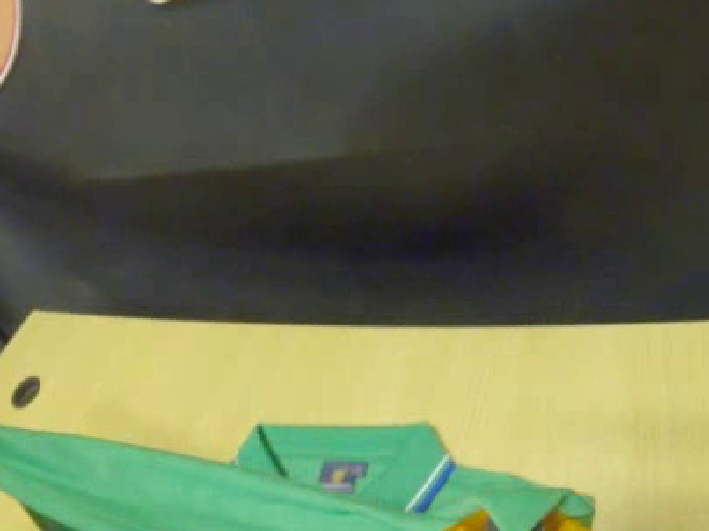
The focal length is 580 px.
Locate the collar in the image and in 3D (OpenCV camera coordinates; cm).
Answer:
[343,465], at (-1.5, 16.3, 39.0)

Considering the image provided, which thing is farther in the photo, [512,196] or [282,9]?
[512,196]

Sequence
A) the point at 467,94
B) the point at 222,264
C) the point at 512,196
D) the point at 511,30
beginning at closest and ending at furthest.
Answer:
1. the point at 511,30
2. the point at 467,94
3. the point at 512,196
4. the point at 222,264

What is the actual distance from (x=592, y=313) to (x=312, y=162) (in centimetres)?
27.4

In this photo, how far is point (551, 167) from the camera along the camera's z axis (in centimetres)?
36.2

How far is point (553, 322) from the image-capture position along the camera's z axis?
1.553 ft

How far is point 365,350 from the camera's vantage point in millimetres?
491

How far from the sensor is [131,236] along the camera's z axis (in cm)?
60.4

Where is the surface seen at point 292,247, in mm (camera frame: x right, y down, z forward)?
(-58, -19, 521)

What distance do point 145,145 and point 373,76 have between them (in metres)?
0.246

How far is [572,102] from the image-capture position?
31.8cm

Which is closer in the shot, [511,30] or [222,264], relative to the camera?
[511,30]

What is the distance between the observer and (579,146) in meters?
0.341

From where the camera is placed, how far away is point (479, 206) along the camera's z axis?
41.1 centimetres

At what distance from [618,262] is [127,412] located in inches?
19.05

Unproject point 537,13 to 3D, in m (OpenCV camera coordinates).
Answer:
(0.095, -0.167, 0.283)

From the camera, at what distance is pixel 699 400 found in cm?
33.2

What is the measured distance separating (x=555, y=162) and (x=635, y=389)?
19.6 centimetres
